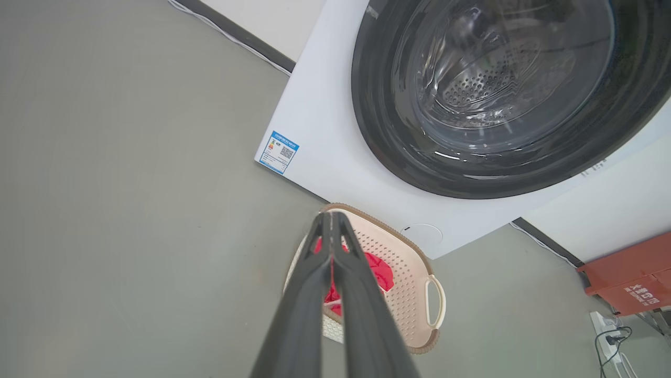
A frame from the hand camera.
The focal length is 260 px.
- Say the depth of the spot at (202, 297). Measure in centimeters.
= 44.6
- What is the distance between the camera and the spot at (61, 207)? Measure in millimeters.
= 415
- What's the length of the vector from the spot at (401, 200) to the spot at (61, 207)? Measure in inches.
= 26.2
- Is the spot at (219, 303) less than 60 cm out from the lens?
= Yes
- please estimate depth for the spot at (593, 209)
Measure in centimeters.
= 110.6
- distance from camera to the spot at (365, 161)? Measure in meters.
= 0.572
